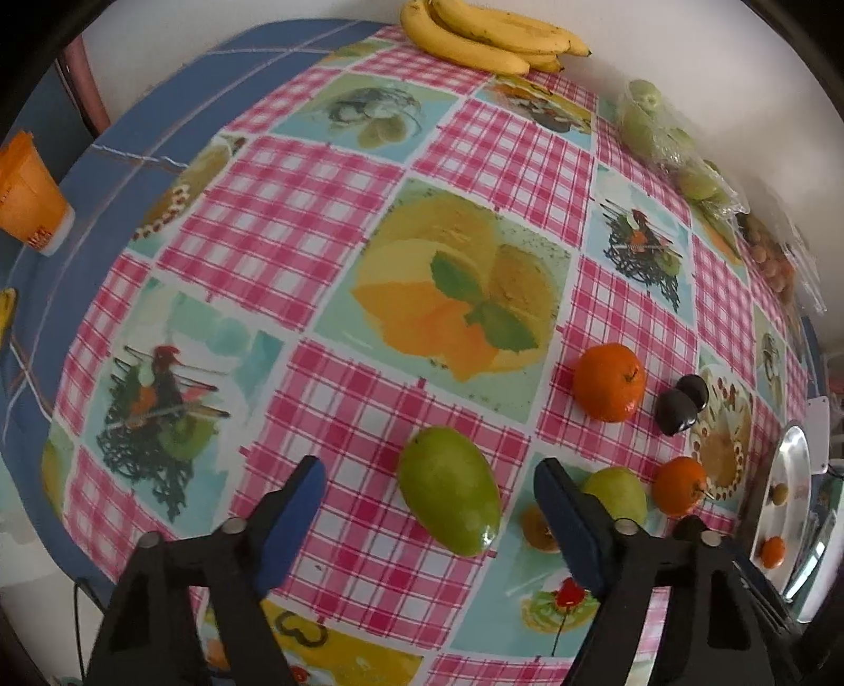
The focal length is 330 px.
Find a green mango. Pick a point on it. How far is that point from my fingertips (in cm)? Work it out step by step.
Where the fingertips would meet: pixel (427, 456), depth ≈ 13.1 cm
Green mango: pixel (449, 496), depth ≈ 10.9 cm
Forward = object depth − fingertip depth = 10.9 − 13.1 = -2.2 cm
Right of the fingertips ≈ 0.8 cm
Down from the fingertips ≈ 1.0 cm
Straight-line distance = √(forward² + right² + down²) = √((-2.2)² + 0.8² + 1.0²) = 2.5 cm
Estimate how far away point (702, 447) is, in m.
0.169
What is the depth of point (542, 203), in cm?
18.6
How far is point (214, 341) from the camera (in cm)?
13.7
